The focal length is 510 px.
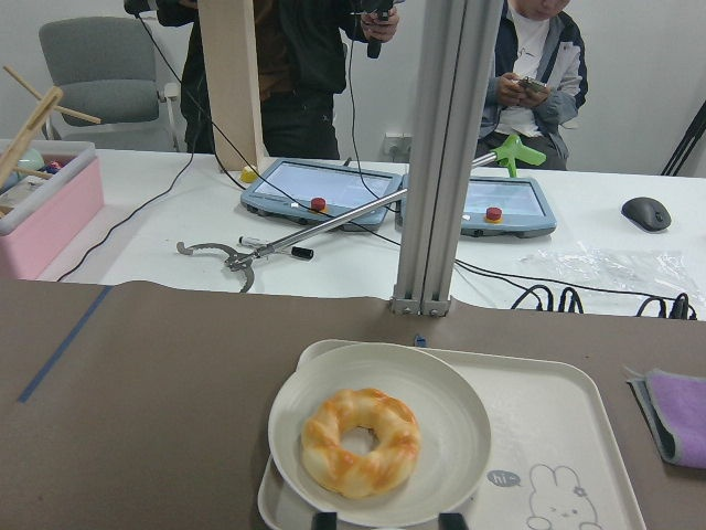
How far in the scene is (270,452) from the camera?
18.22 inches

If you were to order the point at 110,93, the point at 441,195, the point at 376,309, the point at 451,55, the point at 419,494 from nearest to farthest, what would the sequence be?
1. the point at 419,494
2. the point at 451,55
3. the point at 441,195
4. the point at 376,309
5. the point at 110,93

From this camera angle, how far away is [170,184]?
3.766 feet

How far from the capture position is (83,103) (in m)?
2.252

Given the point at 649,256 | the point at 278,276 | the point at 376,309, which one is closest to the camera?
the point at 376,309

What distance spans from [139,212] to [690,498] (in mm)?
989

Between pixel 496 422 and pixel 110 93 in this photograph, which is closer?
pixel 496 422

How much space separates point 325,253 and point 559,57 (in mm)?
1549

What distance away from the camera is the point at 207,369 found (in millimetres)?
545

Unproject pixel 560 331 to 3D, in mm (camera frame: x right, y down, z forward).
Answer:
(247, 76, 610)

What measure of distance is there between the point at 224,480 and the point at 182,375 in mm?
138

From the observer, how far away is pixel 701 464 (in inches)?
17.70

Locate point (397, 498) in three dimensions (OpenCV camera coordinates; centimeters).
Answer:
(3.6, 18.9, 42.1)

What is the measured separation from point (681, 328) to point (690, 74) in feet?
7.445

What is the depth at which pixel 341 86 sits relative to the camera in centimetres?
154.4

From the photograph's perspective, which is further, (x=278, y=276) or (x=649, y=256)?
(x=649, y=256)

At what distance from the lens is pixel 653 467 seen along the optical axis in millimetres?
460

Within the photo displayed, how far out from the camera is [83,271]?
34.12 inches

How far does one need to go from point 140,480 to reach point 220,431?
3.04 inches

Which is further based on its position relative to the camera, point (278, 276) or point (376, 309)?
point (278, 276)

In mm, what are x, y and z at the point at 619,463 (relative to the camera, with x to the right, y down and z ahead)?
(236, 173, 454)

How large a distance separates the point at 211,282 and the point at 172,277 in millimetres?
68

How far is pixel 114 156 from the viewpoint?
1273 mm
